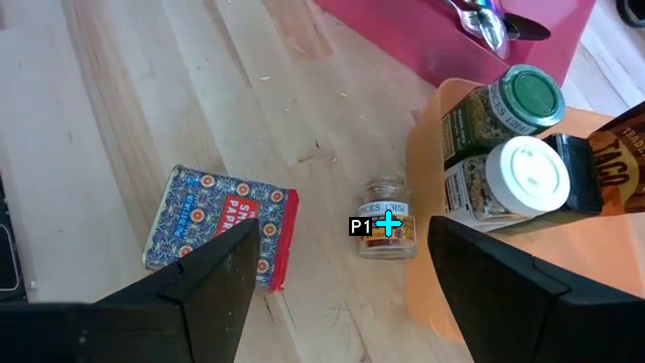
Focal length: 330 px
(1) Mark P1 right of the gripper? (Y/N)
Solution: Y
